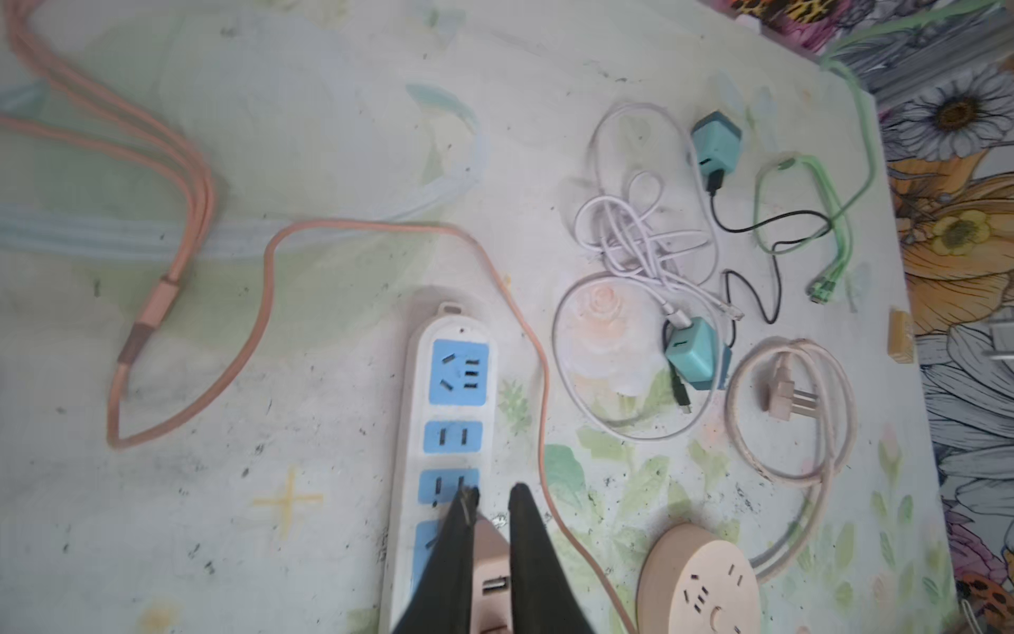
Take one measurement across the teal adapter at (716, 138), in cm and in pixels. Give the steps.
True span ~ 5.7 cm
Opposite edges: (709, 114), (727, 174)
Apparent span = sqrt((727 - 709)**2 + (174 - 114)**2) = 63 px
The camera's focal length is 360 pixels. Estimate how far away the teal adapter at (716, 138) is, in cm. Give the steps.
Depth = focal length * true span / apparent span = 360 * 5.7 / 63 = 32.6 cm
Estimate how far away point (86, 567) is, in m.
0.16
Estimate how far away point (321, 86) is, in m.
0.22
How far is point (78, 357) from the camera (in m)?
0.16
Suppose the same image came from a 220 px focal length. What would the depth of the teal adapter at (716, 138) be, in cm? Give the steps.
Depth = focal length * true span / apparent span = 220 * 5.7 / 63 = 19.9 cm
